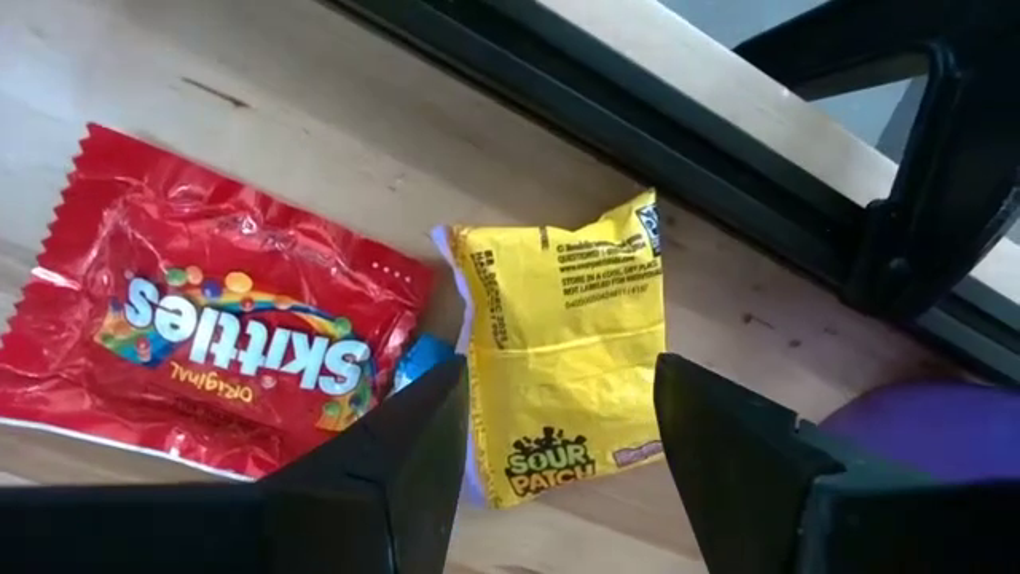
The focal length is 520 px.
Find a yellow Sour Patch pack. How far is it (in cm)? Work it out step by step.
Location: (561, 345)
Edges: (545, 226), (575, 481)
Size in the image = √((575 − 545)² + (481 − 226)²) = 257 px
True size ≈ 6.7 cm
Distance from the camera = focal length × true size ÷ size in the image = 520 × 6.7 ÷ 257 = 13.6 cm
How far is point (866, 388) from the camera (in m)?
0.17
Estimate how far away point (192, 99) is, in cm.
12.4
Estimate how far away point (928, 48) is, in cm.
13.5
